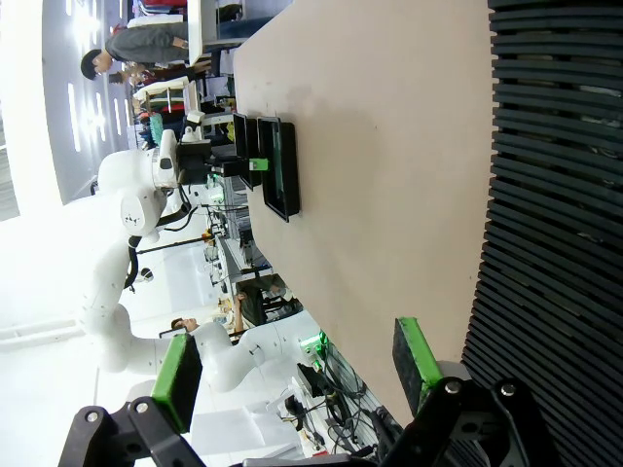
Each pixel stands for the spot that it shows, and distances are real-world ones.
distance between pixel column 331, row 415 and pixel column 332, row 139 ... 100.2 centimetres.
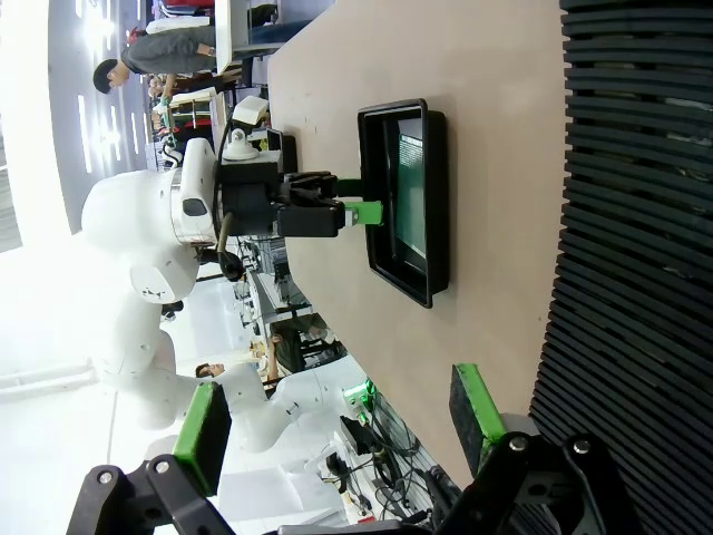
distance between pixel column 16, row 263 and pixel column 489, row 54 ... 463.8 centimetres.
